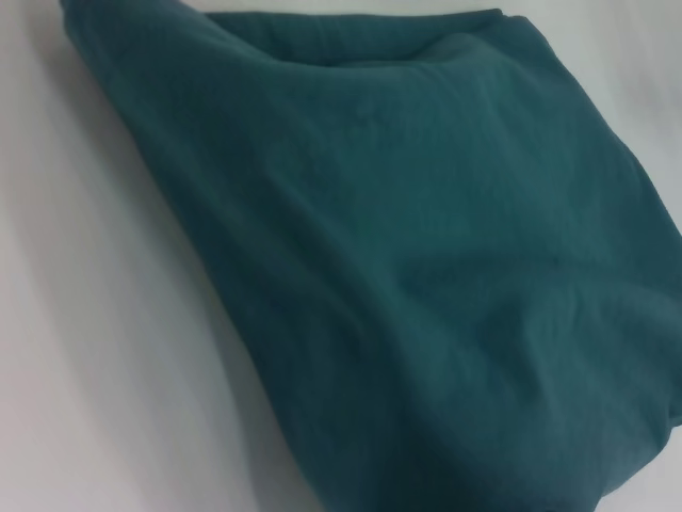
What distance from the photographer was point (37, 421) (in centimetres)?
16.5

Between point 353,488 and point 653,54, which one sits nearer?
point 353,488

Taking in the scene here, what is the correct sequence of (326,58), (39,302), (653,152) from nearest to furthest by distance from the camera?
(39,302) < (326,58) < (653,152)

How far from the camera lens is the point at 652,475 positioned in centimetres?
33.4

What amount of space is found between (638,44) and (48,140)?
44.0 cm

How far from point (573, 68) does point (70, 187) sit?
323mm

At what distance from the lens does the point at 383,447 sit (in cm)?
18.3

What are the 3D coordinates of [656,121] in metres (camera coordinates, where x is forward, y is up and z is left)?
(0.462, 0.098, -0.227)

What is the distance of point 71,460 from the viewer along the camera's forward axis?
0.547 feet

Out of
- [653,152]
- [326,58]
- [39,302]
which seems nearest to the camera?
[39,302]

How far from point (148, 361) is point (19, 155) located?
6.7 centimetres

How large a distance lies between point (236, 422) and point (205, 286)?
4.3cm

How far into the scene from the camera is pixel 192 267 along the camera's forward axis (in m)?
0.202

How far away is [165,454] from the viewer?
0.595ft

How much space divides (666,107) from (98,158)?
432 millimetres

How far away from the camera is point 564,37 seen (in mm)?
405

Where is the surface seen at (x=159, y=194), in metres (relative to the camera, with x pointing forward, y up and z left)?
(0.202, 0.020, 0.054)

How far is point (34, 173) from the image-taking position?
7.12 inches

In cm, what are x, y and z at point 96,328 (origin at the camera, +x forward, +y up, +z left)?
(18.0, -1.9, 6.5)

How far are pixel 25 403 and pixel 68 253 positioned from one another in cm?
4.1

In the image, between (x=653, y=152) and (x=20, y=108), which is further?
(x=653, y=152)

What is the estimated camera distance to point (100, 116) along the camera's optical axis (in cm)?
19.7

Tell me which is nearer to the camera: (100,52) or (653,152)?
(100,52)
